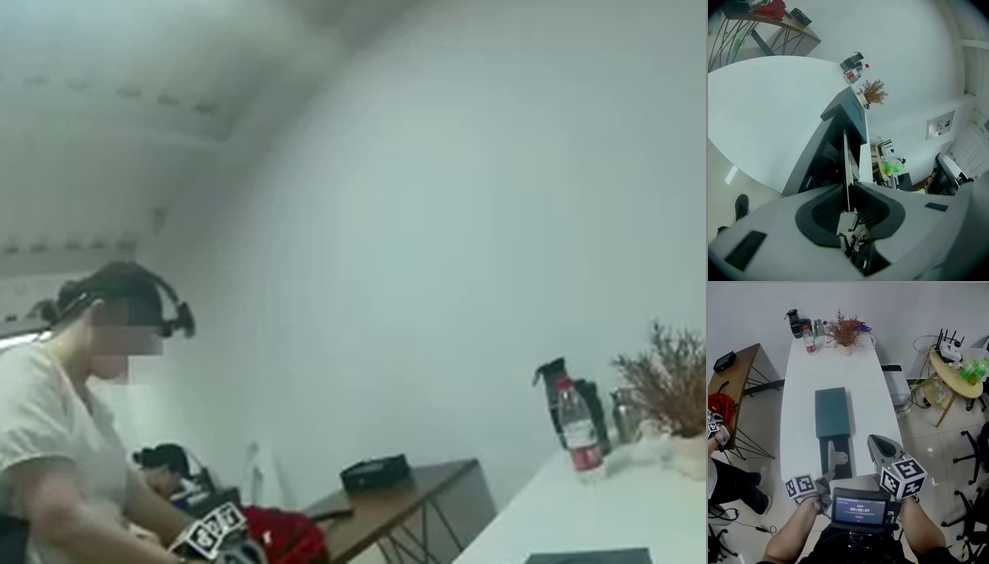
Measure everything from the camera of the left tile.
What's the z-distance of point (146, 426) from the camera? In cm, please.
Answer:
433.2 cm
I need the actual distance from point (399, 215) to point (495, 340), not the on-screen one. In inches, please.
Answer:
27.0 in
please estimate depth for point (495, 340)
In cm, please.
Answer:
140.6 cm
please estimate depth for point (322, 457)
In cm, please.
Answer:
214.7 cm
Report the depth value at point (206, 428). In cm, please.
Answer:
316.2 cm
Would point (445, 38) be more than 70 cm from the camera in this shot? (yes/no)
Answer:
yes
